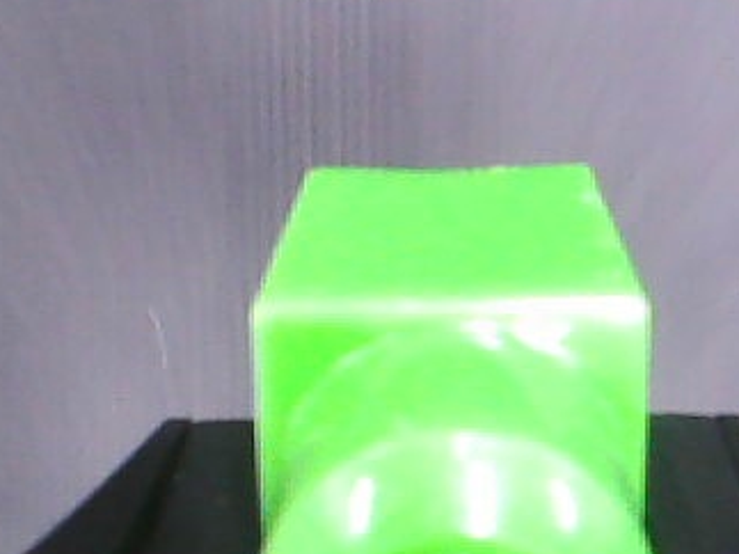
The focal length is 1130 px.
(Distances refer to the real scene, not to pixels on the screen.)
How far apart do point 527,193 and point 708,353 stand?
0.319ft

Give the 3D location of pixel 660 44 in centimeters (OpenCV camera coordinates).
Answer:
(4.8, -3.9, 18.3)

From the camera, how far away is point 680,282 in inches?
7.47

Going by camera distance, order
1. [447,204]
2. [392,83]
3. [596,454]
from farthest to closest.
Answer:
[392,83] > [447,204] > [596,454]

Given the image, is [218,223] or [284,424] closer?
[284,424]

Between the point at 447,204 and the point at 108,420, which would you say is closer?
the point at 447,204

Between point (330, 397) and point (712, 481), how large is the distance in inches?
1.31

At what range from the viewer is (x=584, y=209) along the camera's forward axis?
0.102 meters

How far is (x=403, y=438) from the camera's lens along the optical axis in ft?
0.268

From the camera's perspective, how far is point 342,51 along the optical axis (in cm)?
18.8

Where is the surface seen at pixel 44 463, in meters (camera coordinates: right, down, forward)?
(-0.056, 0.032, 0.204)

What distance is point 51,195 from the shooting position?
19.6cm

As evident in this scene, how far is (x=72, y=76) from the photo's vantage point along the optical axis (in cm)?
19.2

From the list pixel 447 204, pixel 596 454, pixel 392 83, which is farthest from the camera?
pixel 392 83

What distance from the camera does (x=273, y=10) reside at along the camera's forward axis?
187 millimetres

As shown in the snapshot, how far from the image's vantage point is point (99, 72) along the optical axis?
0.191m

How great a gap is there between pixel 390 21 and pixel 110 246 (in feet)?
0.201

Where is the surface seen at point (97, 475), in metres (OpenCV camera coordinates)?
(-0.047, 0.034, 0.204)

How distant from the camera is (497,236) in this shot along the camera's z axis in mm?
98

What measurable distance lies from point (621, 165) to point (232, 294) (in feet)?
0.230

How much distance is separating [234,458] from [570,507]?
34mm

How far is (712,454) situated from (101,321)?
4.96 inches

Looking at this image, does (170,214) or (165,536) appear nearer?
(165,536)
